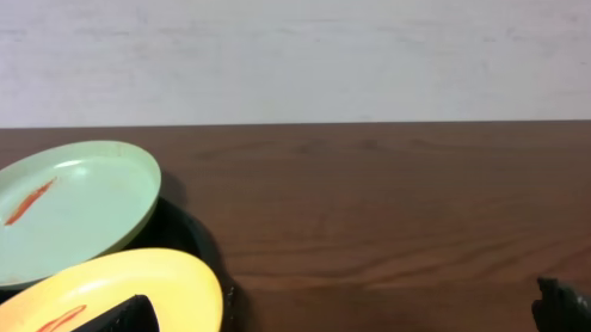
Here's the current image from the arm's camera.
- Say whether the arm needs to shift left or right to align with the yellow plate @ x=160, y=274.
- Left
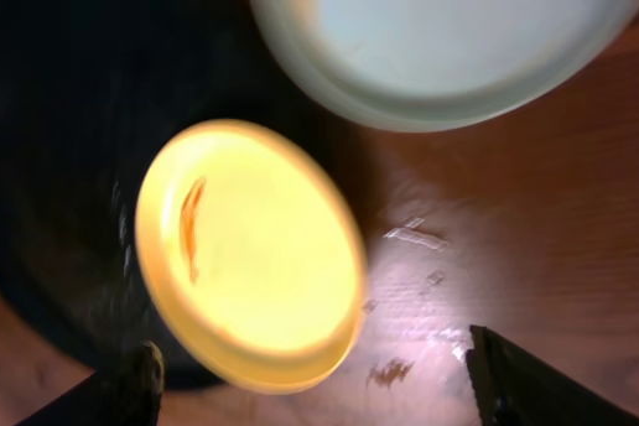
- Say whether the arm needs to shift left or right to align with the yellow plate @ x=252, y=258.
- Left
